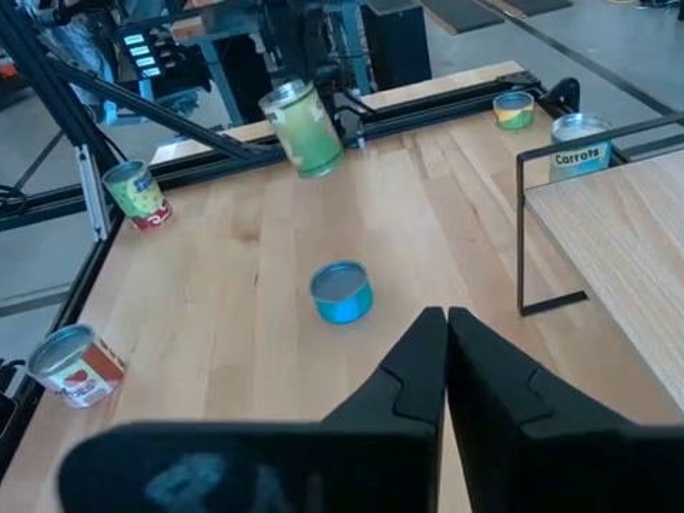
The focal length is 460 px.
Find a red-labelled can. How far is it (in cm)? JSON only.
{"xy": [76, 365], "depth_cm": 44.2}
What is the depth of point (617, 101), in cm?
250.6
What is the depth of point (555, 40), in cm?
331.6
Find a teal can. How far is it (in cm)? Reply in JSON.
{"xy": [338, 284], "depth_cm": 50.3}
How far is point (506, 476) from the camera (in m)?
0.067
